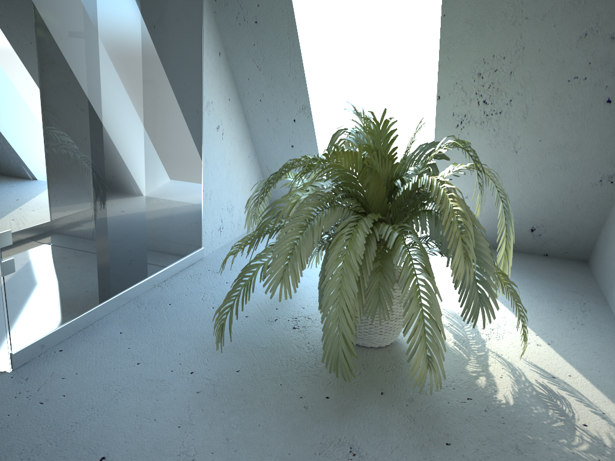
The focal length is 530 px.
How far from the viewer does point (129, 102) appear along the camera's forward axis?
209 cm

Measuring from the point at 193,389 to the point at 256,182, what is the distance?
1879mm

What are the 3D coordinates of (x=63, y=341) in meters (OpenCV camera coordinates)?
(-0.88, 0.40, 1.93)

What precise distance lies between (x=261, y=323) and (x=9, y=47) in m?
1.29

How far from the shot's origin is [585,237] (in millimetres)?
3029

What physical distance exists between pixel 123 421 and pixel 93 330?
60 cm

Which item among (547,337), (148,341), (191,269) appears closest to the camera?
(148,341)

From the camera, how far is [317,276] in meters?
2.69

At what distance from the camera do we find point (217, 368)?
5.95ft

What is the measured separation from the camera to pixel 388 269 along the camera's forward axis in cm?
175

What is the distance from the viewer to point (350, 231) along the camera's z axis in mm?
1686

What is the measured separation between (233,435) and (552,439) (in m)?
0.93

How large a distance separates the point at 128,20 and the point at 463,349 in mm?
1792

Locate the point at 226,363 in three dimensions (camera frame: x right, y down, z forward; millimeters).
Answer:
(-283, 462, 1850)

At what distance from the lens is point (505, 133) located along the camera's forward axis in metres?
2.63

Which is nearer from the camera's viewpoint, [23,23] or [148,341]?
[23,23]

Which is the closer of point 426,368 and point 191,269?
point 426,368

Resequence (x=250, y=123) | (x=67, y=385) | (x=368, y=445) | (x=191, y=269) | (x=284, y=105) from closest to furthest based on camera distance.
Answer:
(x=368, y=445)
(x=67, y=385)
(x=191, y=269)
(x=284, y=105)
(x=250, y=123)

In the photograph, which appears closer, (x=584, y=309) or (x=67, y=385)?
(x=67, y=385)

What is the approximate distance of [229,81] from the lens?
2.84 meters

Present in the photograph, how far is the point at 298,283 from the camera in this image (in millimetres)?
2589

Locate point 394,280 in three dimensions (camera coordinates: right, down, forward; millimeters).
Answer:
(283, 162, 1740)

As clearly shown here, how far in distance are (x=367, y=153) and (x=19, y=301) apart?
49.0 inches
